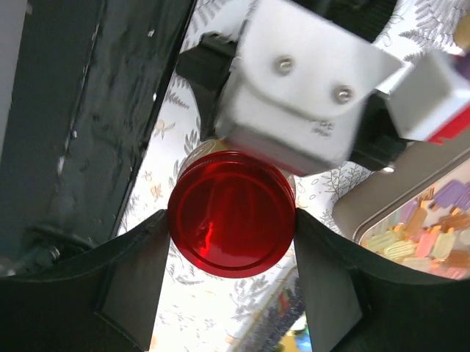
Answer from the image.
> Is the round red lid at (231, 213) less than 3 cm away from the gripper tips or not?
yep
